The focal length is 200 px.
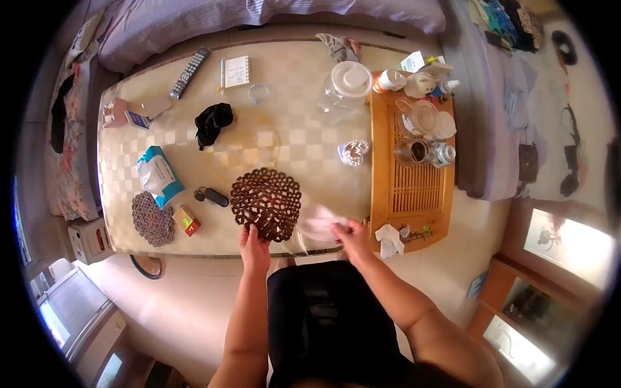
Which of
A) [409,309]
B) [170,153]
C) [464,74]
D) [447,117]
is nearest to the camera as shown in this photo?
[409,309]

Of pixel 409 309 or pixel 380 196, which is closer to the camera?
pixel 409 309

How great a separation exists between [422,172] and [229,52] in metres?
0.715

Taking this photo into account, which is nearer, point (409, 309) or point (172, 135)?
point (409, 309)

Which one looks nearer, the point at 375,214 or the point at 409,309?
the point at 409,309

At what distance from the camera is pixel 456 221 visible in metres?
1.265

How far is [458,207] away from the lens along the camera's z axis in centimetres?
126.4

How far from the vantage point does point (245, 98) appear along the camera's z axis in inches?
19.52

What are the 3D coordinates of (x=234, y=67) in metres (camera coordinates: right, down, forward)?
(-0.247, -0.359, 0.467)

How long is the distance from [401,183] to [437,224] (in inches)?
8.90

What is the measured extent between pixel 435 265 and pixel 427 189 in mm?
1095

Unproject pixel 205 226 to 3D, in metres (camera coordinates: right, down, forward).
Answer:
(-0.350, 0.117, 0.539)

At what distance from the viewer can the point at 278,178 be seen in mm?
541

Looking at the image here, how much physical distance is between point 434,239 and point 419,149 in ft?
1.072

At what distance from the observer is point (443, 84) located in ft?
1.449

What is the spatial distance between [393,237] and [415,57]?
22.28 inches

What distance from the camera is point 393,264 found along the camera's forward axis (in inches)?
51.31

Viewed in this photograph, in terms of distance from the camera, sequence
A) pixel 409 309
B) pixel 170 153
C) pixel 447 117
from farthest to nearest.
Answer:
pixel 170 153 → pixel 447 117 → pixel 409 309

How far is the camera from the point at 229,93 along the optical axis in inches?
19.12

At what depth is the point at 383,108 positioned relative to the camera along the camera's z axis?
0.500 meters

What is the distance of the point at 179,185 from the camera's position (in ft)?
1.622

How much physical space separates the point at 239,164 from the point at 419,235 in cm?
60.6

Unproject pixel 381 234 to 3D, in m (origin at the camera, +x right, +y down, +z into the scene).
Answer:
(0.183, 0.132, 0.547)
